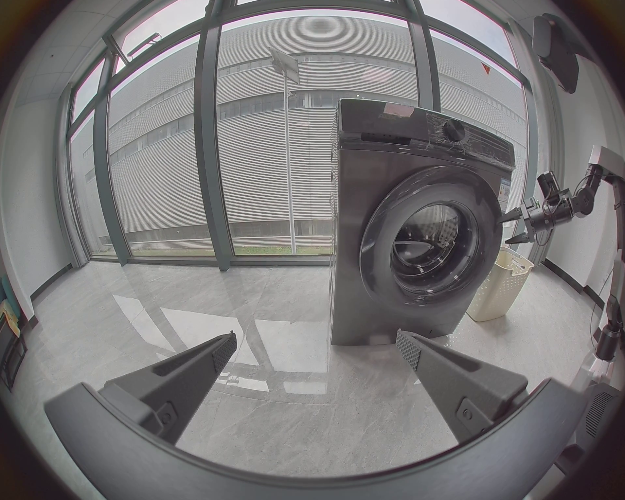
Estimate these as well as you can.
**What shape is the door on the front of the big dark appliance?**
Round

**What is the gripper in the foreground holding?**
Nothing, it's empty

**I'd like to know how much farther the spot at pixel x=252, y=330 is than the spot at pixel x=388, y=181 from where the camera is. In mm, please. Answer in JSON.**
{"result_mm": 374}

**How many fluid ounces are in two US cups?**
Two US cups hold 16 fluid ounces.

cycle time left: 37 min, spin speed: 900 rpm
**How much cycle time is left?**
There are 37 minutes left in the cycle.

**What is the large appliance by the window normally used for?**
Washing clothes

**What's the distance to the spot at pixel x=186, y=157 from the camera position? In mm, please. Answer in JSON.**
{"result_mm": 1014}

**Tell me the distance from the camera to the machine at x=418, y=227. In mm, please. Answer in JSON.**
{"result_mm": 448}

